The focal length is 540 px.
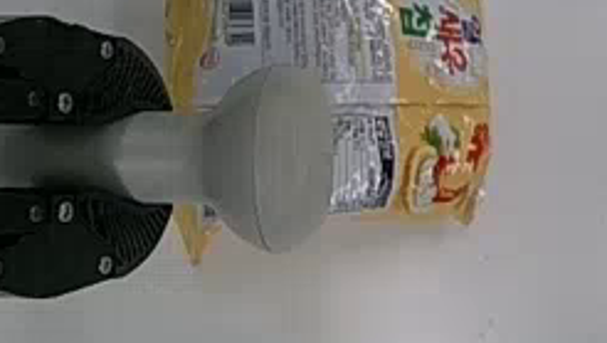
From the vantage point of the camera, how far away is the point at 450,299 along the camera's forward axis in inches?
16.05

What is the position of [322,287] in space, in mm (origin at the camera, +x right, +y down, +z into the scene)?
(13, 77, 362)

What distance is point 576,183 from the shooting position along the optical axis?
474 mm

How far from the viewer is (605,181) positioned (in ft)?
1.615

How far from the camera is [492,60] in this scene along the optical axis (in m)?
0.435

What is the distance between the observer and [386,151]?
0.306 meters

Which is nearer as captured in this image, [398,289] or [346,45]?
[346,45]

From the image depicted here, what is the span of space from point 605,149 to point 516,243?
14.8 centimetres

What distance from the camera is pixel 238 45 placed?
11.05 inches

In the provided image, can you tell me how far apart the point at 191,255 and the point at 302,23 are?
13.8 cm

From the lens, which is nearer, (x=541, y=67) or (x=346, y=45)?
(x=346, y=45)

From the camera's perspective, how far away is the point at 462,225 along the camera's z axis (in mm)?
415

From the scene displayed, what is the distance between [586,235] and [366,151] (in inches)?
11.62

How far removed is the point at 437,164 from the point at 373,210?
0.167ft

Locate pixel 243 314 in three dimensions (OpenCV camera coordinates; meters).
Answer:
(-0.037, 0.088, 0.337)

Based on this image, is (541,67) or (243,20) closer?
(243,20)

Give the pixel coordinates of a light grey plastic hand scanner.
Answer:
(270,156)

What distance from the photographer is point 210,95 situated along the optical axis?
285mm
